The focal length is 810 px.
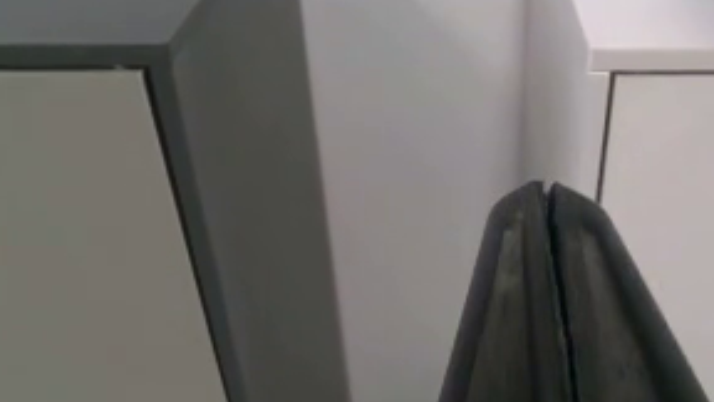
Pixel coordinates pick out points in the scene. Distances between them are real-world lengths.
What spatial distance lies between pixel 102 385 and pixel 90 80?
18.0cm

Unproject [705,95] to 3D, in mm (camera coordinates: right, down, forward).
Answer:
(137, -42, 309)

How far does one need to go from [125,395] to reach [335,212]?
0.29m

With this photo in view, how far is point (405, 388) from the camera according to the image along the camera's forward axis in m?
0.81

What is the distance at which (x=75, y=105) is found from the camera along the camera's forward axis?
34.0 cm

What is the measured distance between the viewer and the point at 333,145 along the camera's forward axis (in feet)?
2.17

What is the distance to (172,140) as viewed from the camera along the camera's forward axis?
0.35 metres

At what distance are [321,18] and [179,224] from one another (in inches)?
10.86

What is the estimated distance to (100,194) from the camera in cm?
36.5

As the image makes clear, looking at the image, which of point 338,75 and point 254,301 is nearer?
point 254,301

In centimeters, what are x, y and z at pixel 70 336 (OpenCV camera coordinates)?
(-13.9, 6.7, 41.9)

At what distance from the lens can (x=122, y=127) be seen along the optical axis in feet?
1.13

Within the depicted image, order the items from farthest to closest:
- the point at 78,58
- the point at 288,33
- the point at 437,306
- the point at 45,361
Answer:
1. the point at 437,306
2. the point at 288,33
3. the point at 45,361
4. the point at 78,58

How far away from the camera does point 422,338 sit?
770 mm

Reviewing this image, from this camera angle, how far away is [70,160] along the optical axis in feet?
1.17

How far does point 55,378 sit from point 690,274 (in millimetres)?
323

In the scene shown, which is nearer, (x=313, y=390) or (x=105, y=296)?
(x=105, y=296)

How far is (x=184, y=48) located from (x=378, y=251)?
0.40 metres

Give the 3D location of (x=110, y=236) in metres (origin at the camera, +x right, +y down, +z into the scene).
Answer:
(-0.108, 0.016, 0.378)

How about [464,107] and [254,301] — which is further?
[464,107]

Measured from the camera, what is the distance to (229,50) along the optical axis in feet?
1.35

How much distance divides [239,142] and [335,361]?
1.135 ft

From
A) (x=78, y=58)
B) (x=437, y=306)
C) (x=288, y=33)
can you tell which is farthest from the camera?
(x=437, y=306)
